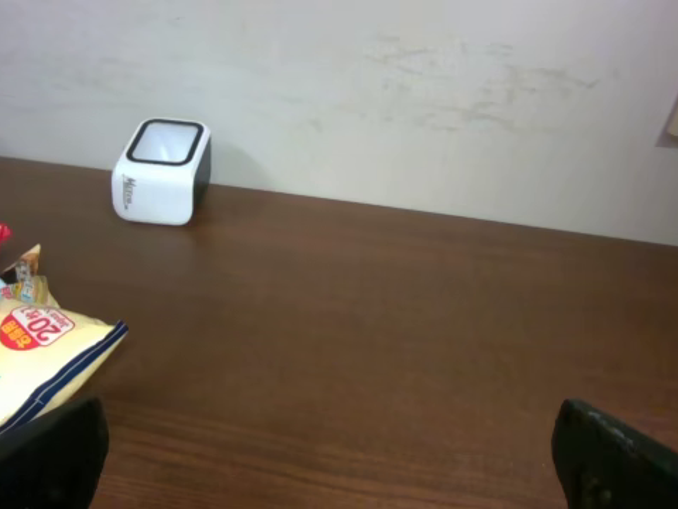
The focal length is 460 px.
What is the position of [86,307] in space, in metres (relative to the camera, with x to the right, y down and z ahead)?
(-0.212, 0.045, 0.379)

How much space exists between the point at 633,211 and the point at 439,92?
1.010ft

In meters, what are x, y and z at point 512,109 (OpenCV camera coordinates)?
(0.212, -0.177, 0.564)

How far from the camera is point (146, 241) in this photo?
486 mm

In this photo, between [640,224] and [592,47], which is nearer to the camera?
[592,47]

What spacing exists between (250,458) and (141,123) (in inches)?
17.16

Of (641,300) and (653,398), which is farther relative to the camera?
(641,300)

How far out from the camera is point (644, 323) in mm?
453

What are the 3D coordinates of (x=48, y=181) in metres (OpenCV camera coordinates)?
(-0.383, -0.096, 0.590)

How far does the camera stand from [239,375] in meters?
0.33

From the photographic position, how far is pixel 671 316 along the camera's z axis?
47.2cm

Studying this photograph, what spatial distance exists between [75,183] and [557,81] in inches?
24.36

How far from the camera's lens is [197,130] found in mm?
551

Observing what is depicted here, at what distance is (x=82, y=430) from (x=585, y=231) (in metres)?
0.67

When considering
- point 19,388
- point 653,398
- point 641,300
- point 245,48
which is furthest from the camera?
point 245,48

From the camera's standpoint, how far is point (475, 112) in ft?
1.87

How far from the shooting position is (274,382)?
32.9 cm

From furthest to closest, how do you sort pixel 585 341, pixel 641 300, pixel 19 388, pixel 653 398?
pixel 641 300, pixel 585 341, pixel 653 398, pixel 19 388

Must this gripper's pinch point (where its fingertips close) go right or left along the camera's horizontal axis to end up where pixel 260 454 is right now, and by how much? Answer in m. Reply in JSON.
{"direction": "left", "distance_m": 0.045}

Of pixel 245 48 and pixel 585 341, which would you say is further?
pixel 245 48

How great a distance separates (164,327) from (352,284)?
0.589 ft

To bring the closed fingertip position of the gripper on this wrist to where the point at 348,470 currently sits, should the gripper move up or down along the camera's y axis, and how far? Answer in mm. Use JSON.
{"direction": "down", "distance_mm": 95}

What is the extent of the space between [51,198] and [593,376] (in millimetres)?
609

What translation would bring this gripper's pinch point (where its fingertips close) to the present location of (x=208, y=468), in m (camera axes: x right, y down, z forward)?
(-0.074, 0.091, 0.170)

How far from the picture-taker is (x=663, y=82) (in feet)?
1.76

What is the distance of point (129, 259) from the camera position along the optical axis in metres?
0.45

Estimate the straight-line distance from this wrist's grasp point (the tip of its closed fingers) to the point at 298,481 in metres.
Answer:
0.20
